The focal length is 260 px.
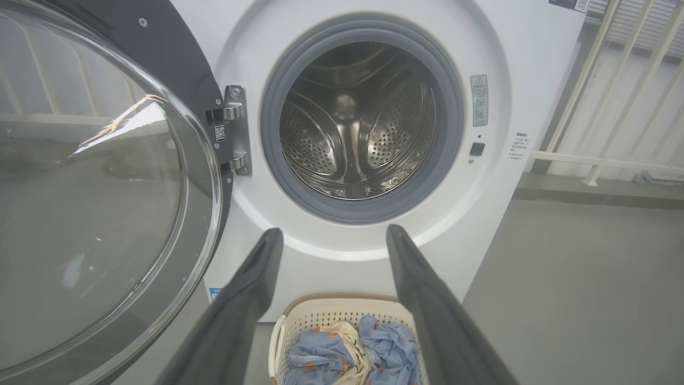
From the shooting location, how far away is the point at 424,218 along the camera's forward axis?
1.690ft

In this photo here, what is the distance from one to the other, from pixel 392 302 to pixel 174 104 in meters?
0.512

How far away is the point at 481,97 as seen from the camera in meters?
0.411

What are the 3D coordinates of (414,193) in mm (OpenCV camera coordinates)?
(139, 16, 490)

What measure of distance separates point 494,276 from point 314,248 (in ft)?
2.107

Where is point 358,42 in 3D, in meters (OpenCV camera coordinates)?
(0.028, -0.201, 0.369)

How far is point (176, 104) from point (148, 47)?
0.179ft

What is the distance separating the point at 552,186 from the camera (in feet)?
4.412

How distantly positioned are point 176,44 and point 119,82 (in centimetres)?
7.1

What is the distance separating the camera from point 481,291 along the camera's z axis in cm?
76.3

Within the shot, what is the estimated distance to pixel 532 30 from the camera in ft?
1.158

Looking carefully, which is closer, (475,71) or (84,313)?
(84,313)

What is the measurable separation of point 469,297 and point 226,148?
740mm

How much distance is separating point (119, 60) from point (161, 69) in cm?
4.6

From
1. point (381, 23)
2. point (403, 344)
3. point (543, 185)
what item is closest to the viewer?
point (381, 23)

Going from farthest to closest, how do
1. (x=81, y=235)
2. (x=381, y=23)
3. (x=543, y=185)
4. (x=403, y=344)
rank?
(x=543, y=185) > (x=403, y=344) > (x=381, y=23) > (x=81, y=235)

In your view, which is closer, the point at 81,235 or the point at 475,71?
the point at 81,235

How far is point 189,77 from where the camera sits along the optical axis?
29.1cm

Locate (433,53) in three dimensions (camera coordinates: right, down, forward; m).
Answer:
(0.136, -0.189, 0.376)

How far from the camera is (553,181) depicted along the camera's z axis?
1.390m

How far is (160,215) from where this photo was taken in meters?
0.305

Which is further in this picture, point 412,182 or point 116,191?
point 412,182

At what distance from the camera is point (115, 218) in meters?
0.270
